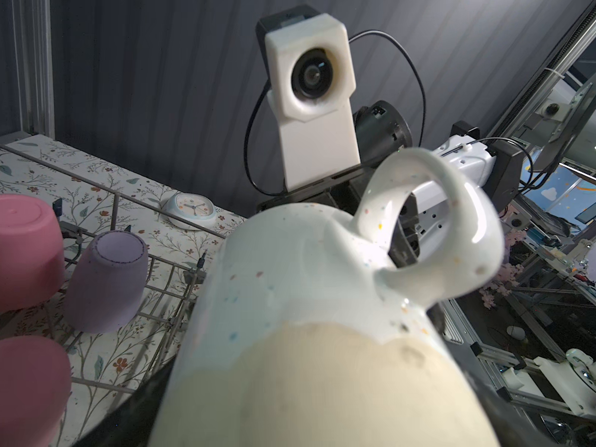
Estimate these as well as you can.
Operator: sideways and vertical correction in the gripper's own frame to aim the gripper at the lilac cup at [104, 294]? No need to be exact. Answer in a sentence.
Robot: Shift 23 centimetres left and 10 centimetres down.
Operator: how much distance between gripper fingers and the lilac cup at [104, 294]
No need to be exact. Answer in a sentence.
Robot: I'd put it at 29 centimetres.
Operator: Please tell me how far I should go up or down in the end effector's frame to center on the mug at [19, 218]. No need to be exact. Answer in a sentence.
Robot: You'd move 2 centimetres down.
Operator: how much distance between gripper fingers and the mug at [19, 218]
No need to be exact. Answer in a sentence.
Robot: I'd put it at 34 centimetres.
